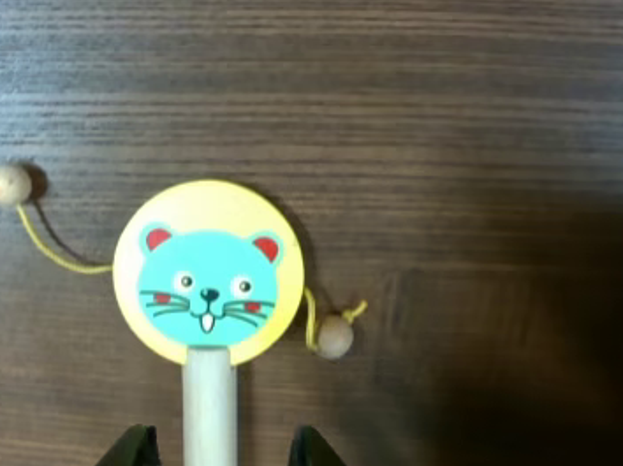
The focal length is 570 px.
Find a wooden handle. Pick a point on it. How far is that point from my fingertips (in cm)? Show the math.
Where the fingertips would meet: pixel (222, 452), depth ≈ 9.5 cm
Wooden handle: pixel (210, 373), depth ≈ 15.4 cm
Forward = object depth - fingertip depth = 15.4 - 9.5 = 5.9 cm
Right of the fingertips ≈ -0.4 cm
Down from the fingertips ≈ -0.1 cm
Total distance = √(forward² + right² + down²) = √(5.9² + (-0.4)² + (-0.1)²) = 5.9 cm
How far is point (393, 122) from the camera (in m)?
0.150
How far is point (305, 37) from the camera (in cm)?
14.6
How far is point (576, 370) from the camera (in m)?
0.163
